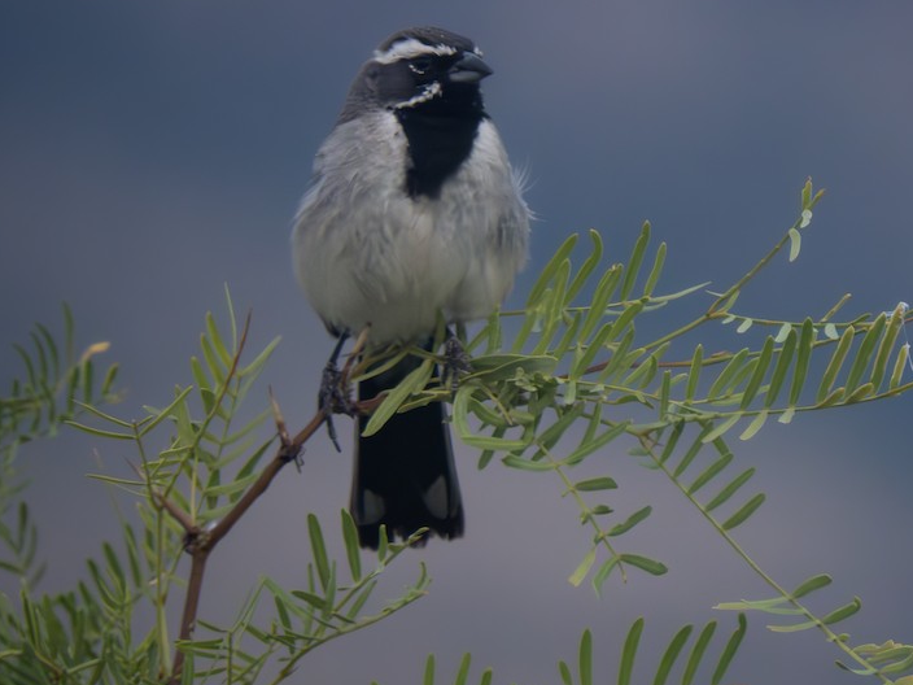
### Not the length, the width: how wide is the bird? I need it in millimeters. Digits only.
55

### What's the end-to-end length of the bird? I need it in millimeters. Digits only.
122

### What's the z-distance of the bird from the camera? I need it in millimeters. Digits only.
493

